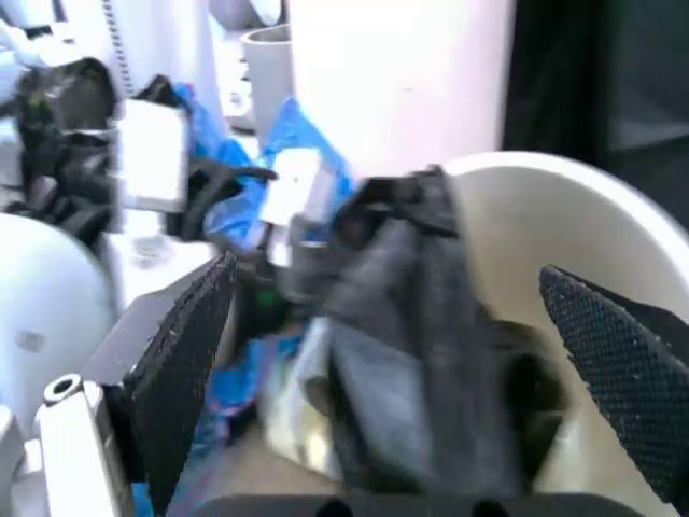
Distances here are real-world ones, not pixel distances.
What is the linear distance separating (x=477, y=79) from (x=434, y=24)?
82 millimetres

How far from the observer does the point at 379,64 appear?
21.97 inches

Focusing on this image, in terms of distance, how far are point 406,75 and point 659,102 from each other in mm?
314

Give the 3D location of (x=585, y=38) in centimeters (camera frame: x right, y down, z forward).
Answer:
(22.5, -15.2, 31.5)

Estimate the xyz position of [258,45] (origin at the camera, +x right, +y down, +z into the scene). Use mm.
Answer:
(-224, -446, 966)

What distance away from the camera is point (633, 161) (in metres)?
0.30

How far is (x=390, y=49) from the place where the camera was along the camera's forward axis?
53.4 cm

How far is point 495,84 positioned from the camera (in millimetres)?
439

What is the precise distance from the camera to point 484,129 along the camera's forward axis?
1.534 ft

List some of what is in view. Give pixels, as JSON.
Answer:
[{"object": "white bin", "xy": [559, 236]}, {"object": "bag", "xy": [409, 324]}]

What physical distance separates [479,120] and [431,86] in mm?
82

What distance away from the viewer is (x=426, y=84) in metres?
0.51

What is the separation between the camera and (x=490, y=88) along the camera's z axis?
1.458 feet

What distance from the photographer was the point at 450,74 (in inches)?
18.82
